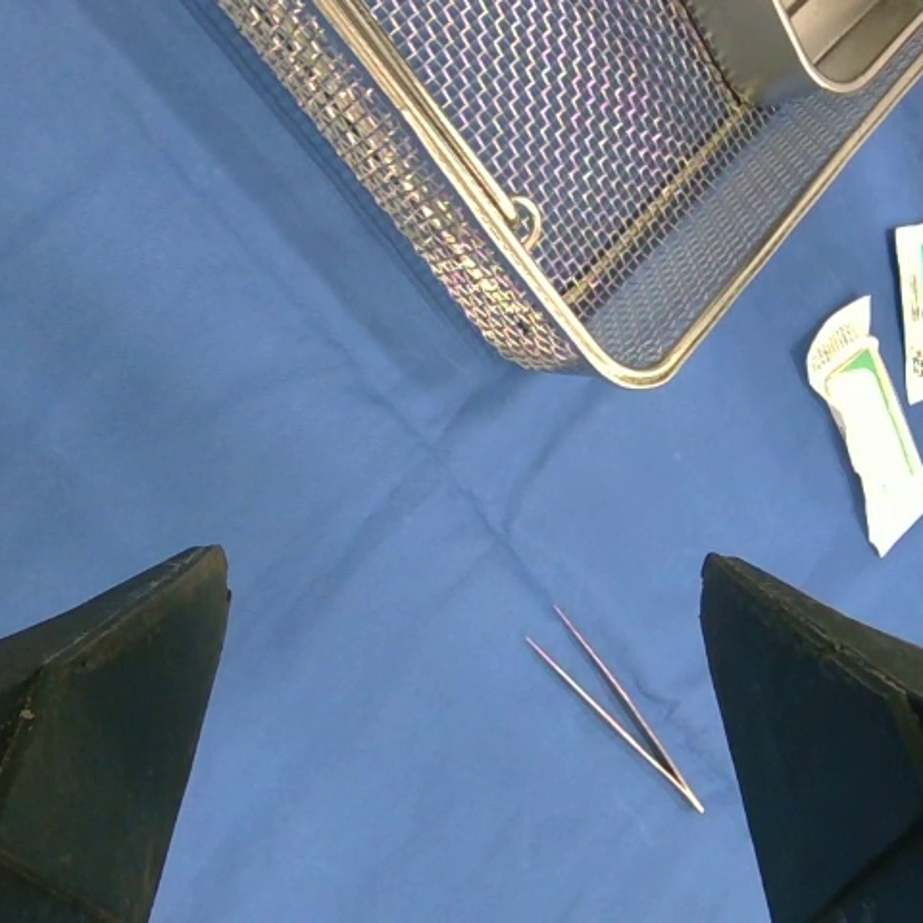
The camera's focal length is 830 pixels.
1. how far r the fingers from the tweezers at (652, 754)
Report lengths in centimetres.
Around 26.1 cm
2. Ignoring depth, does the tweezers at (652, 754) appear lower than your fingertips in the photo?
Yes
